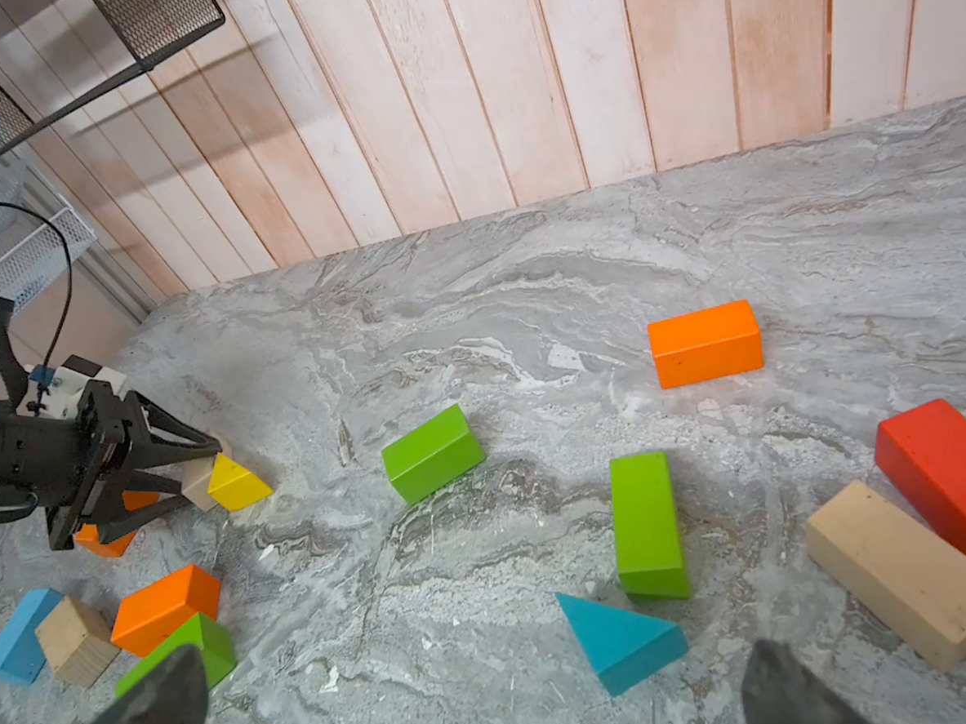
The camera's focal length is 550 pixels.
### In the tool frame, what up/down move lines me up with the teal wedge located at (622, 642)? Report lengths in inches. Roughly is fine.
5 in down.

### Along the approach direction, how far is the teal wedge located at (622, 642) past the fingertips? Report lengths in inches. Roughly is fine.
Approximately 4 in.

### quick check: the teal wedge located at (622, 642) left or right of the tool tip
Right.

